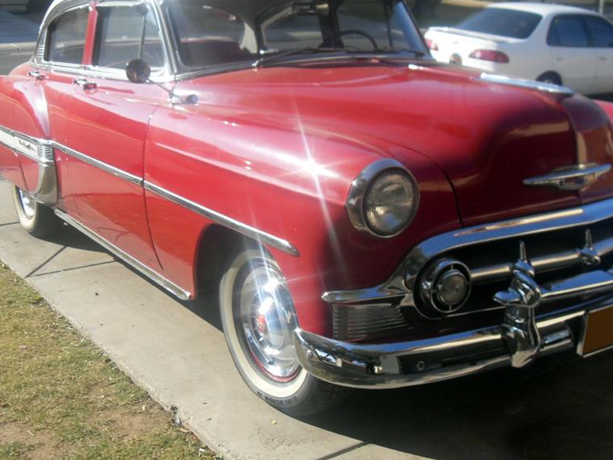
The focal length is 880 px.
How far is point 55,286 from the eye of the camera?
5.11 metres

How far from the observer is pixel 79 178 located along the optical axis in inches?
193

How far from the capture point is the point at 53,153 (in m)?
5.13

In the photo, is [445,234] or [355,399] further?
[355,399]

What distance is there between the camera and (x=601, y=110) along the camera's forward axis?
3.97m

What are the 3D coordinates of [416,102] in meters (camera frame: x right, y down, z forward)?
(0.48, -0.55, 3.79)

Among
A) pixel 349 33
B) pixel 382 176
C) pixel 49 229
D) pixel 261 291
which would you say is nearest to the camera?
pixel 382 176

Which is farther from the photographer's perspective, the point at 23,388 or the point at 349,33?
the point at 349,33

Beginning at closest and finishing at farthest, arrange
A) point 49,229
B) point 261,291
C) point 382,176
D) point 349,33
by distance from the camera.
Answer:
point 382,176 < point 261,291 < point 349,33 < point 49,229

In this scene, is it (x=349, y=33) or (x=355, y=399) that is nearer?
(x=355, y=399)

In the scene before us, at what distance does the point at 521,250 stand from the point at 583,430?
91cm

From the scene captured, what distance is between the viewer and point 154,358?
13.9 feet

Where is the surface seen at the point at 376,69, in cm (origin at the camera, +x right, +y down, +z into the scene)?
(35, -82, 445)

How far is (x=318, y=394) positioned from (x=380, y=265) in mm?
679

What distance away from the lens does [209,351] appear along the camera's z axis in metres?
4.32

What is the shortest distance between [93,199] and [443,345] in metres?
2.38

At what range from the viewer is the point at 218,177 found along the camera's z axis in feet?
11.9

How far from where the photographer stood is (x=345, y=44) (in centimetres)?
476

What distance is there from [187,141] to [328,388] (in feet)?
4.05

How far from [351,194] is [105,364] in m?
1.74

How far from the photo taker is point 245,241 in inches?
142

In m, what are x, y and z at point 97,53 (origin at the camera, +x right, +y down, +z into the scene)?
(-1.18, -1.00, 4.98)

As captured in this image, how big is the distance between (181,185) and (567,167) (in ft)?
5.45
